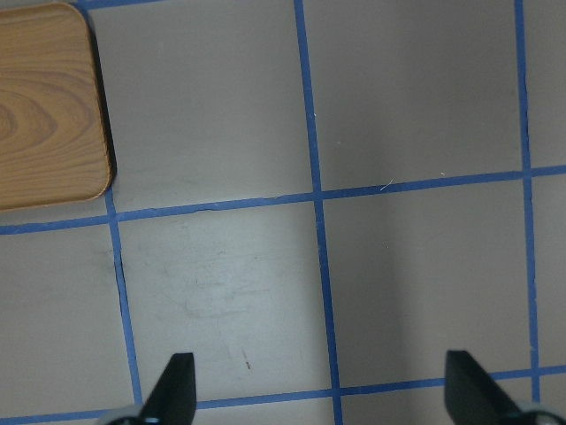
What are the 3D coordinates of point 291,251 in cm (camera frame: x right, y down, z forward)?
(0.5, 4.7, 48.0)

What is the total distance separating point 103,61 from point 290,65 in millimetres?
212

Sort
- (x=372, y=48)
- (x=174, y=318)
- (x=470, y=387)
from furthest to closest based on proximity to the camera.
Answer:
(x=174, y=318) > (x=372, y=48) > (x=470, y=387)

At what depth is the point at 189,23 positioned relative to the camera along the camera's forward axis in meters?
0.46

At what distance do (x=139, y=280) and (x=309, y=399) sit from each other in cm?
25.1

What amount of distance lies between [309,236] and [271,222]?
46mm

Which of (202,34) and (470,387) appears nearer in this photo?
(470,387)

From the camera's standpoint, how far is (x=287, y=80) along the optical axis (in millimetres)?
462

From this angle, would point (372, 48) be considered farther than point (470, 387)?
Yes

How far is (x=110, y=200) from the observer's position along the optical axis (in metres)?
0.48

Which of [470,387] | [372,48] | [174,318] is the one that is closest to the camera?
[470,387]

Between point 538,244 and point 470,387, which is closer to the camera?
point 470,387

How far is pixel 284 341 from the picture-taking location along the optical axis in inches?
19.30

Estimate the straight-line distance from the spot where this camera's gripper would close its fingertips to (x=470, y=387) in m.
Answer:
0.06

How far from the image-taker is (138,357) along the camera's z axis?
0.49m

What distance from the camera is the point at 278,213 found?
47.6 centimetres

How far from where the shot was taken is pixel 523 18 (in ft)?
1.49

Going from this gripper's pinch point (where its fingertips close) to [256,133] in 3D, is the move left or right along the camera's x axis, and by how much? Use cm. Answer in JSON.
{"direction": "left", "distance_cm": 4.6}

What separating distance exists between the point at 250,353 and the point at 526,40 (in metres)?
0.48

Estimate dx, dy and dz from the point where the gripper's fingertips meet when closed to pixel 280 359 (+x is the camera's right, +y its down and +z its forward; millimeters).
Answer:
(-19, 119, 332)

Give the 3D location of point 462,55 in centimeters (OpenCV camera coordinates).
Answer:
(19.7, -17.5, 45.7)

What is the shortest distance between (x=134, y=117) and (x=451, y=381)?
17.06 inches

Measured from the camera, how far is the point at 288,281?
48.4 centimetres

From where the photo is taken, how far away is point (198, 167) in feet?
1.55

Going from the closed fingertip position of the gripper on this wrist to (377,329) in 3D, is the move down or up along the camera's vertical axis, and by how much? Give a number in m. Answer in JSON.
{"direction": "down", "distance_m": 0.082}

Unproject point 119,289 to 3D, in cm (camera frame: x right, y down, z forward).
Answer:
(-19.9, 9.3, 48.7)

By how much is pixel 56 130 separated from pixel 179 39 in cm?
17.5
